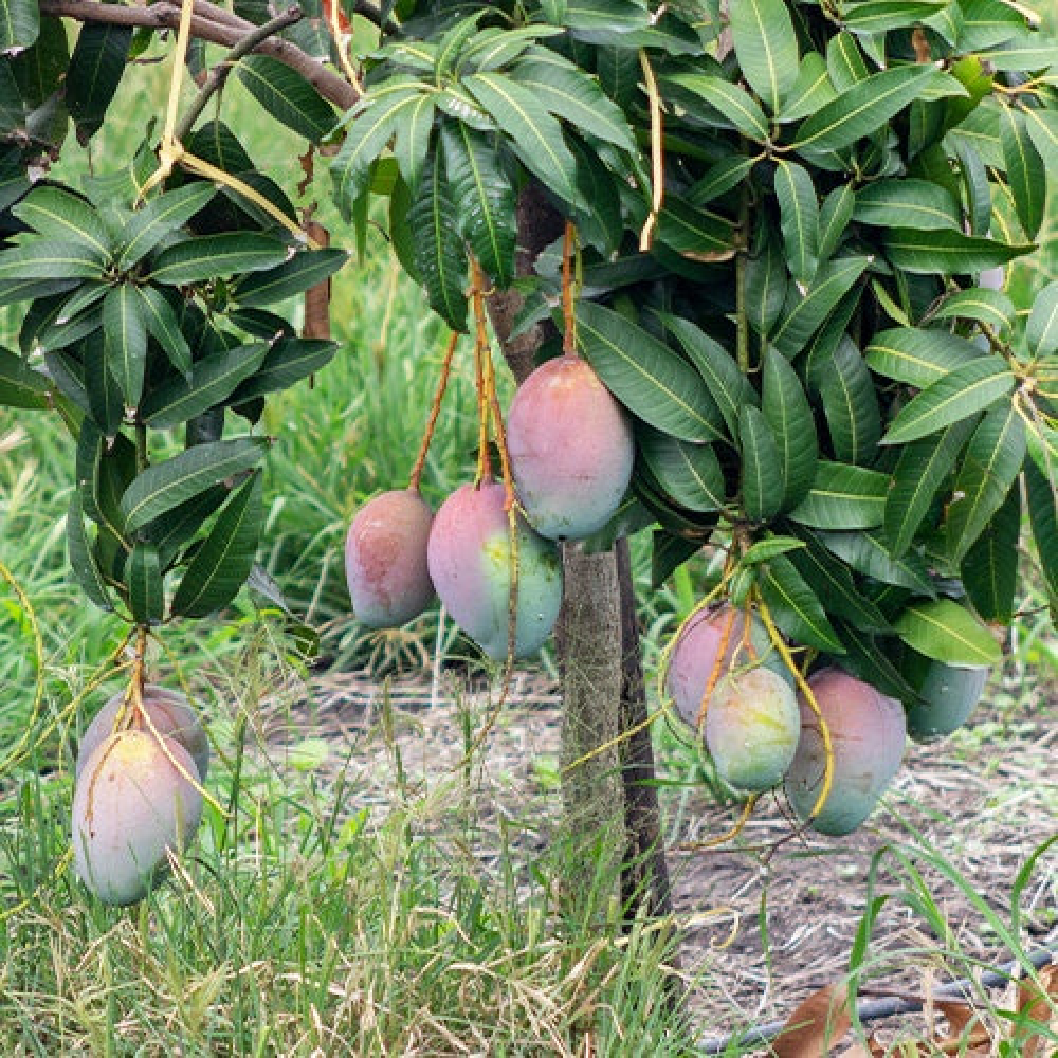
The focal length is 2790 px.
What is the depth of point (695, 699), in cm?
198.1
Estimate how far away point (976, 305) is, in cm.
191.7
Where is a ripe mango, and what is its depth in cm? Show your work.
Pixel: (568, 449)
Edges: (561, 356), (576, 538)
Size in pixels = sqrt((576 - 561)^2 + (538 - 356)^2) = 183 px
True size: about 12.3 cm
Depth = focal length * true size / size in pixels = 2790 * 12.3 / 183 = 187.5 cm
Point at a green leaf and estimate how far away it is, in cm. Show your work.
Pixel: (439, 246)
Edges: (430, 161), (453, 329)
Size in pixels = sqrt((453 - 430)^2 + (329 - 161)^2) = 170 px
True size: about 10.9 cm
Depth = focal length * true size / size in pixels = 2790 * 10.9 / 170 = 178.9 cm
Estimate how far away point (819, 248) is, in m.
1.875
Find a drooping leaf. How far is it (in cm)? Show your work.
Pixel: (984, 477)
Edges: (953, 559), (1012, 405)
Size in pixels = sqrt((1012 - 953)^2 + (559 - 405)^2) = 165 px
True size: about 11.1 cm
Depth = focal length * true size / size in pixels = 2790 * 11.1 / 165 = 187.7 cm
